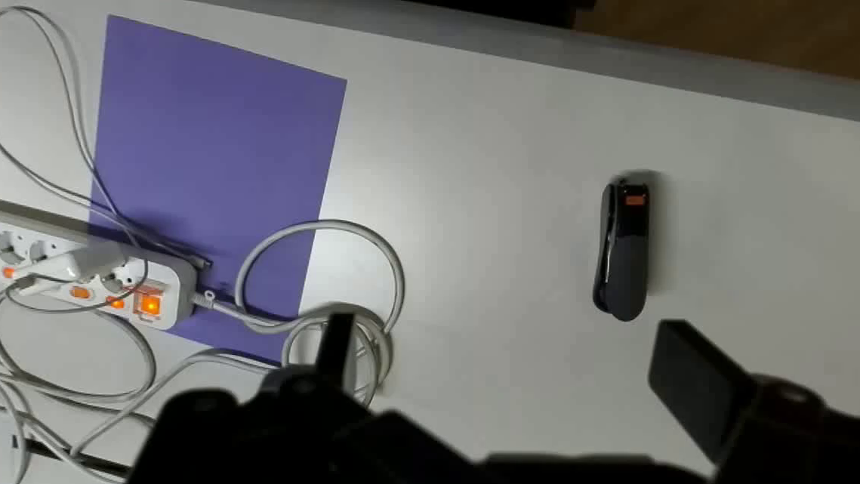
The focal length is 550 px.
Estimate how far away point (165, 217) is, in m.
0.616
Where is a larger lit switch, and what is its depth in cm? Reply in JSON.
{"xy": [151, 304], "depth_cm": 60.4}
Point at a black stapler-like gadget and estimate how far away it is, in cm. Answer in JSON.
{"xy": [628, 253], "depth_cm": 50.3}
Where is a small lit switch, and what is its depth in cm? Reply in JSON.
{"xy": [115, 302], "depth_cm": 61.2}
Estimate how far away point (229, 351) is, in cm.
64.8
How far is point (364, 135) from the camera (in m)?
0.562
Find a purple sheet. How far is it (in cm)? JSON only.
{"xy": [211, 151], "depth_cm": 58.9}
